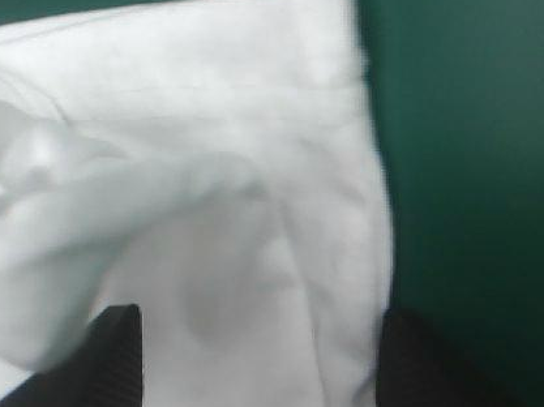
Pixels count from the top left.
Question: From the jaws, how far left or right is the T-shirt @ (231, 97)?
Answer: left 0.6cm

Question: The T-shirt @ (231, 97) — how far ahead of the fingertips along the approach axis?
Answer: ~2.0cm

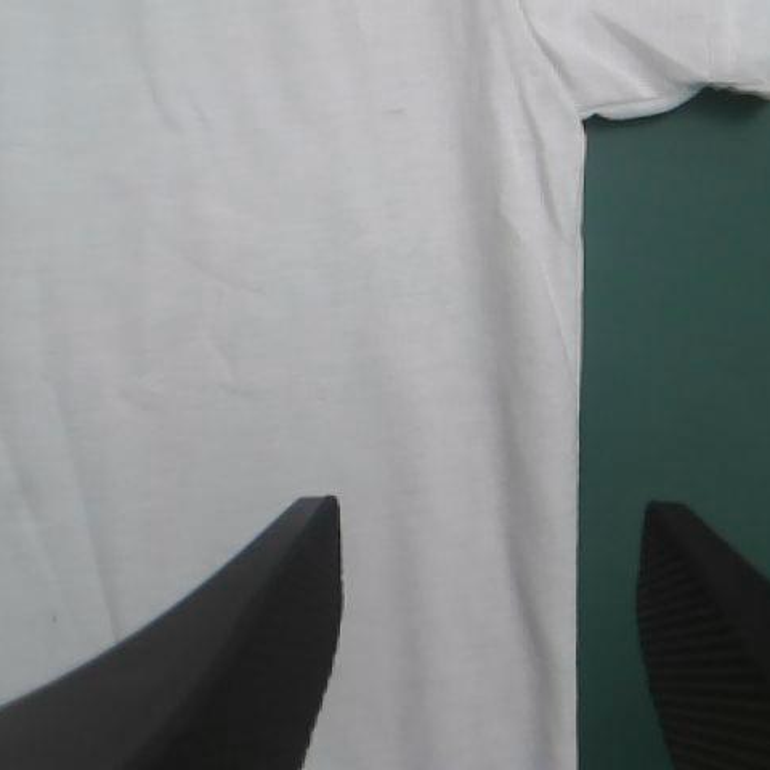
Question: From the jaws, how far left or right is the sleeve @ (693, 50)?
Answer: right 6.1cm

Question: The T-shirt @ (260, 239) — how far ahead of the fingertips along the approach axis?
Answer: ~12.7cm

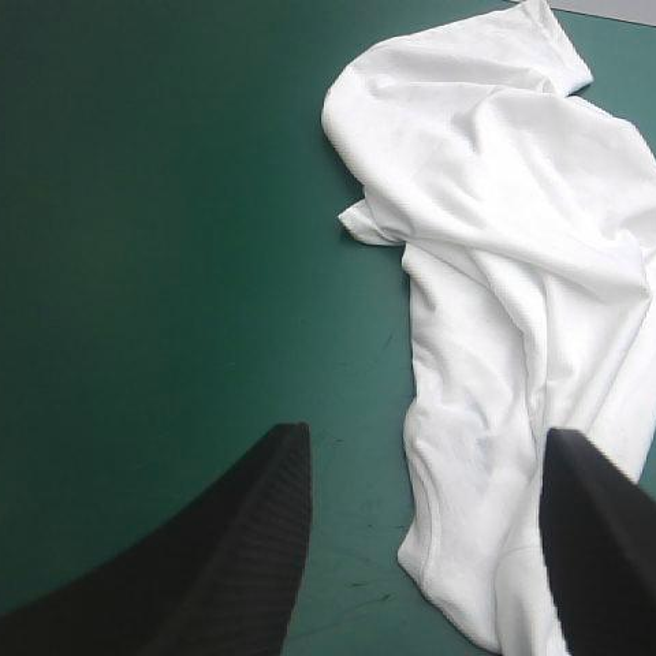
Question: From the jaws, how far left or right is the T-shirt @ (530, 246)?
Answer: right 7.8cm

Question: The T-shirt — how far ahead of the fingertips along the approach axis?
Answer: ~36.4cm

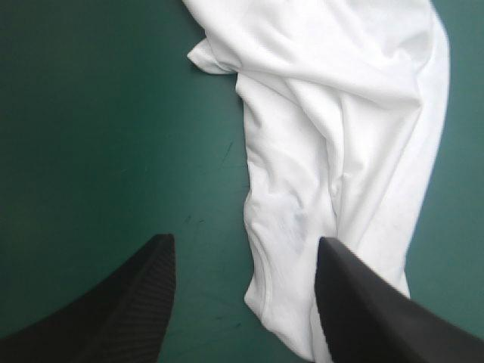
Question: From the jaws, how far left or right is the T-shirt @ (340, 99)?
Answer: right 9.5cm

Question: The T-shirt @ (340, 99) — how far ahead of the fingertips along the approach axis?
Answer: ~26.3cm

